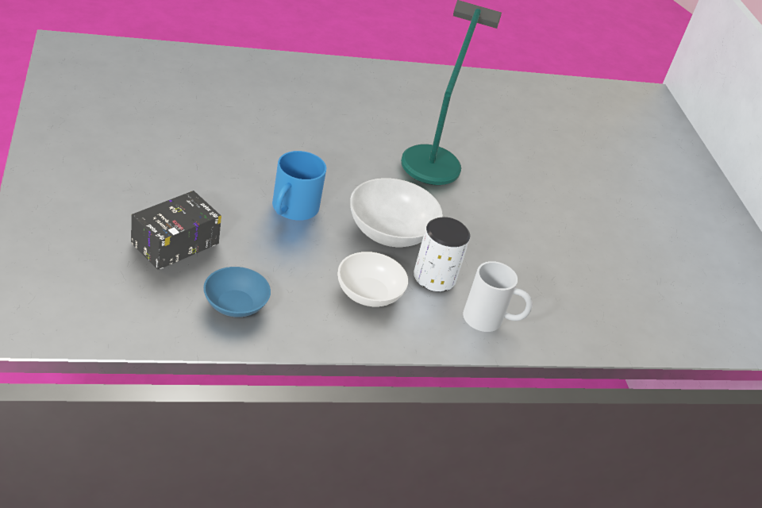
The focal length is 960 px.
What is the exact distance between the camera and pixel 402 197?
1758 mm

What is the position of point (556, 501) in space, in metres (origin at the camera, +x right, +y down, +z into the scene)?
(0.202, 0.285, 1.110)

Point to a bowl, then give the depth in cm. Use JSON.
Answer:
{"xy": [236, 291], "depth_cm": 153.5}

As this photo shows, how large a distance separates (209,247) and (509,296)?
50.1cm

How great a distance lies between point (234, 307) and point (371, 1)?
2.517 meters

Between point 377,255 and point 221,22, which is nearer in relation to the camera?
point 377,255

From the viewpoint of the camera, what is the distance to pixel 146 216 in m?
1.541

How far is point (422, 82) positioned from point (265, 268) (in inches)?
28.75

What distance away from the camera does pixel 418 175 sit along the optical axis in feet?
6.042

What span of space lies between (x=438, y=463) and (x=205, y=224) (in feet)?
2.271

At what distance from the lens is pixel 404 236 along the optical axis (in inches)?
67.51

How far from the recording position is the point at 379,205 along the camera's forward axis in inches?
68.97

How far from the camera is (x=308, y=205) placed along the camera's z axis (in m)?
1.685

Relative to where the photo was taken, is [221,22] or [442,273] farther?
[221,22]

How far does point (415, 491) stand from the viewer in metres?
1.056

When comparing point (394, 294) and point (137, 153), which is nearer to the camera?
point (394, 294)

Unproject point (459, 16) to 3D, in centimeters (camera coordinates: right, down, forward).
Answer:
(15.3, -46.4, 188.2)

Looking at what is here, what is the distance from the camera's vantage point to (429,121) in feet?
6.621
